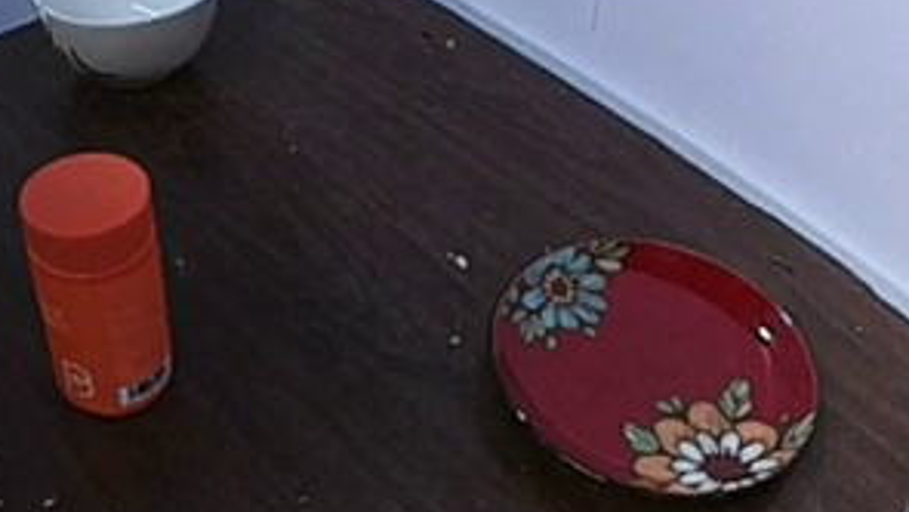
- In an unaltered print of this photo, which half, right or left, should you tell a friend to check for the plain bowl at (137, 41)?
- Left
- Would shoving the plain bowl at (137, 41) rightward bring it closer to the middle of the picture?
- Yes
